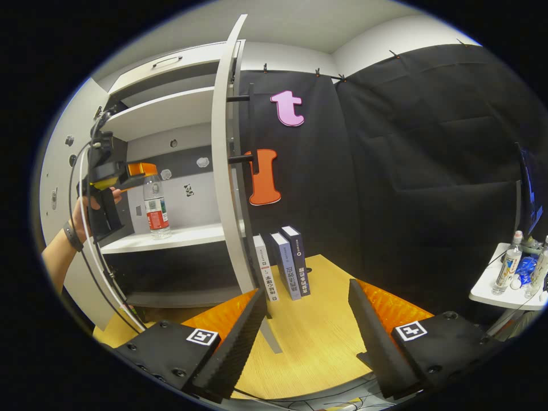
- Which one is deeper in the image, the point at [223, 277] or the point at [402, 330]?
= point at [223, 277]
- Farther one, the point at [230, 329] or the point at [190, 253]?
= point at [190, 253]
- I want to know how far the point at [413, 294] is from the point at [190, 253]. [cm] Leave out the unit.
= 124.4
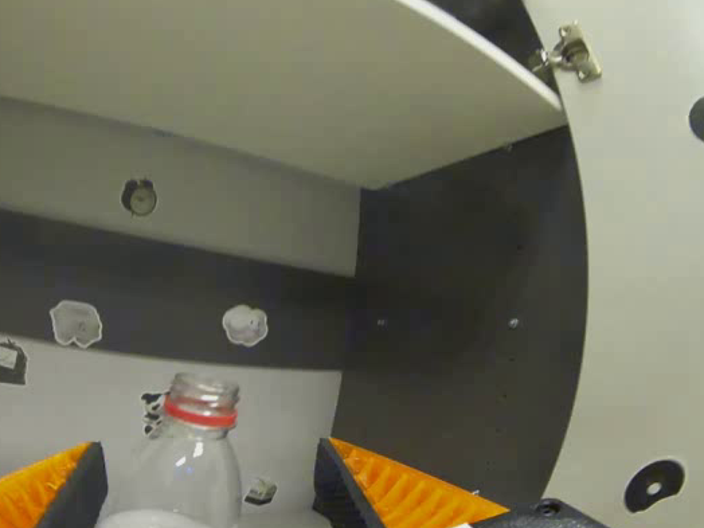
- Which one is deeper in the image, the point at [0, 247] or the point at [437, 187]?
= point at [437, 187]
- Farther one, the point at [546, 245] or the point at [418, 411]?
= point at [418, 411]
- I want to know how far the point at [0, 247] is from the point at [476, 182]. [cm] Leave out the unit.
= 43.0
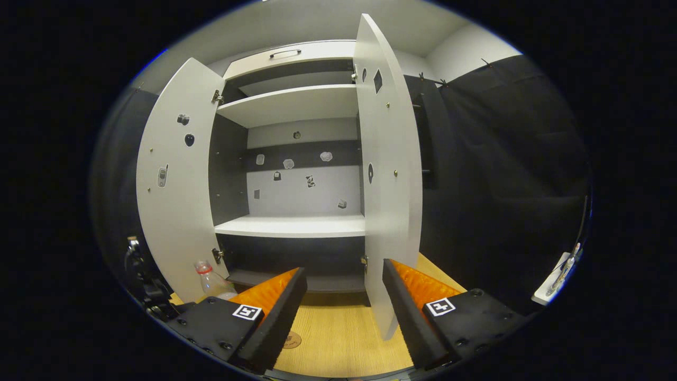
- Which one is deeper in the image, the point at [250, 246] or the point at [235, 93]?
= point at [250, 246]
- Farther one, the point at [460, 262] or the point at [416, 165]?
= point at [460, 262]
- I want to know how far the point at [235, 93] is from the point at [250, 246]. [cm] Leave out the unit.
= 78.6
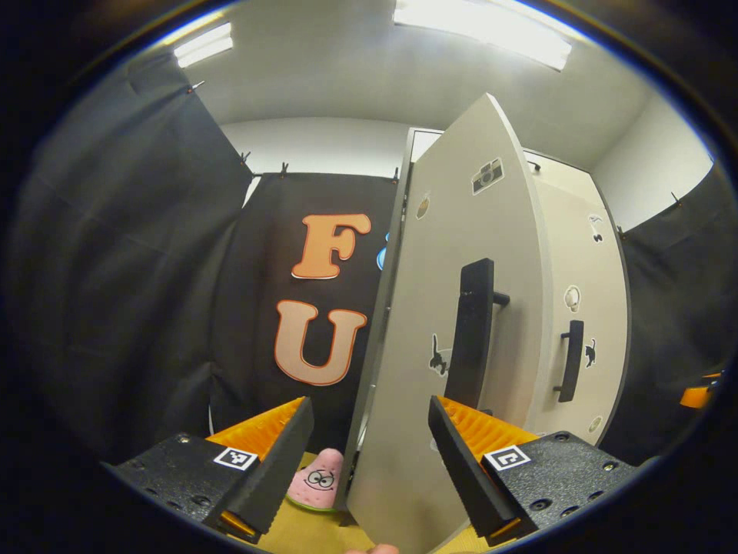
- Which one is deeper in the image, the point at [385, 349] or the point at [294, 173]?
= point at [294, 173]
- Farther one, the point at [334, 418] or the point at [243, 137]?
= point at [243, 137]
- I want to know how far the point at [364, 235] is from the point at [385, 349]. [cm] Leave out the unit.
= 63.3
